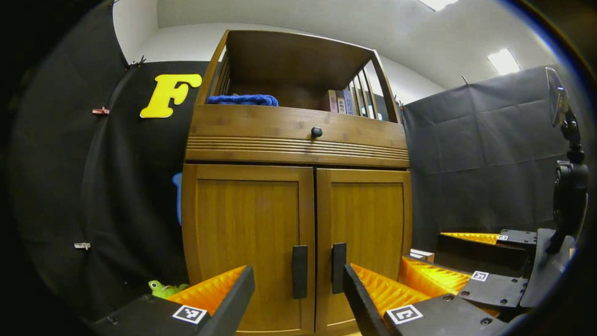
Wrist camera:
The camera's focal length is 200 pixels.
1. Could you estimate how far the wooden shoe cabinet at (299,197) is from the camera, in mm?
399 mm
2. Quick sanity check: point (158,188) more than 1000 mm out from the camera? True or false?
False
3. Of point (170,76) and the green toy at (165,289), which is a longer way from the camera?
Point (170,76)
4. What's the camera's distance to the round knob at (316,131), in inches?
16.8 in
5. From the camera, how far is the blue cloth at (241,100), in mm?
469 mm
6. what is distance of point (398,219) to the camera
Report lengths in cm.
44.5 cm
